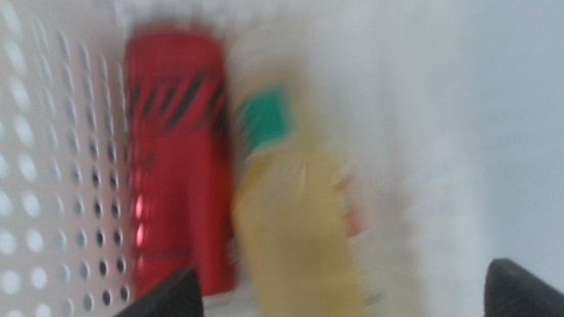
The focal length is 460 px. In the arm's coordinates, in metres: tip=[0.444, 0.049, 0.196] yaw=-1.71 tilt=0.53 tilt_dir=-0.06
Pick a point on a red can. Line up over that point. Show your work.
Red can: at (179, 170)
Going straight down, the gripper lands at: (351, 272)
Offset right in the image ≈ -0.091 m
Offset up in the image ≈ 0.057 m
Image right, in the arm's axes = (cos(yaw), sin(yaw)) = (cos(-1.71), sin(-1.71)) = (-0.139, -0.990)
Image up, in the arm's axes = (-sin(yaw), cos(yaw)) = (0.990, -0.139)
Move = offset right × image right + offset up × image up = -0.091 × (-0.139, -0.990) + 0.057 × (0.990, -0.139) = (0.069, 0.082) m
Target = tip + move = (0.444, 0.049) + (0.069, 0.082) = (0.513, 0.131) m
Length of the move = √(0.069² + 0.082²) = 0.107 m
Lined up already (within 0.02 m)? 0.107 ≥ 0.02, so no
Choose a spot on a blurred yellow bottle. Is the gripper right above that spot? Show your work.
Blurred yellow bottle: at (301, 252)
Going straight down, the gripper lands at: (351, 272)
Offset right in the image ≈ -0.024 m
Offset up in the image ≈ 0.010 m
Image right, in the arm's axes = (cos(yaw), sin(yaw)) = (cos(-1.71), sin(-1.71)) = (-0.139, -0.990)
Image up, in the arm's axes = (-sin(yaw), cos(yaw)) = (0.990, -0.139)
Move = offset right × image right + offset up × image up = -0.024 × (-0.139, -0.990) + 0.010 × (0.990, -0.139) = (0.013, 0.022) m
Target = tip + move = (0.444, 0.049) + (0.013, 0.022) = (0.457, 0.071) m
Length of the move = √(0.013² + 0.022²) = 0.026 m
Lined up (within 0.02 m)? 0.026 ≥ 0.02, so no
